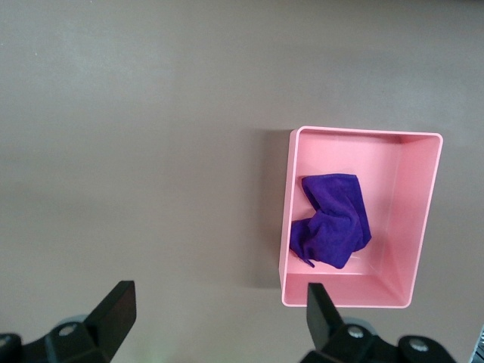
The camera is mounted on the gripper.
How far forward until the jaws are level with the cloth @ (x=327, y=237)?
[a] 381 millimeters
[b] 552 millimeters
[a] 381 millimeters
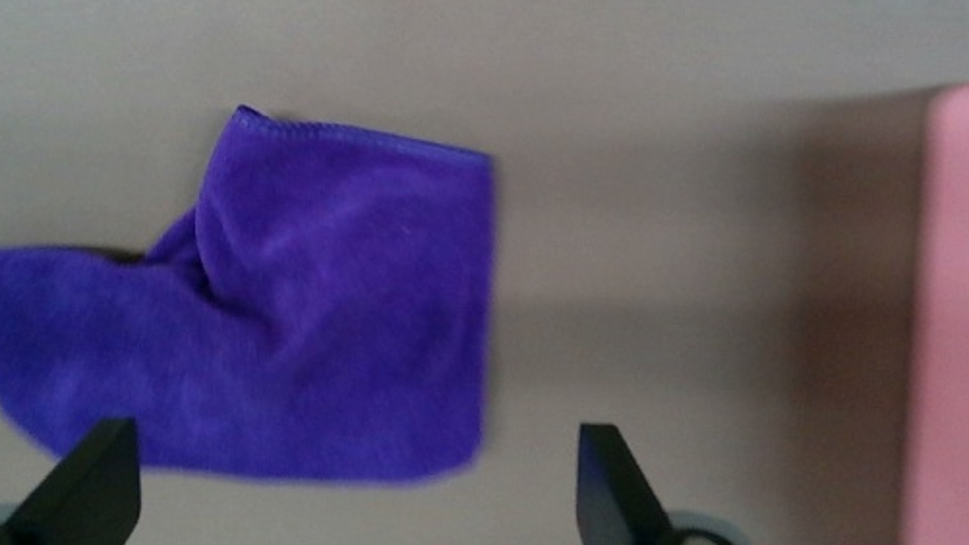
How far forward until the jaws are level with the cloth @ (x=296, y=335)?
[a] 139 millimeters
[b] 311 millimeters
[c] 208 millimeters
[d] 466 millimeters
[a] 139 millimeters
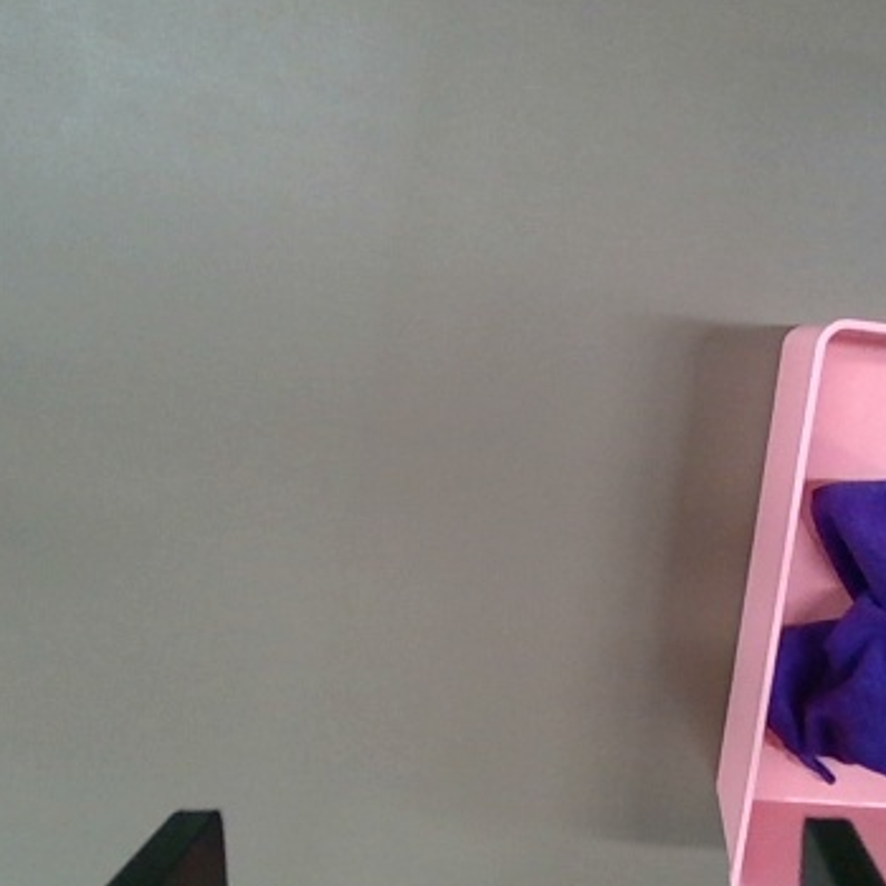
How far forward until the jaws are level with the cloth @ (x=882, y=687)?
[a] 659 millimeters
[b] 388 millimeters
[b] 388 millimeters
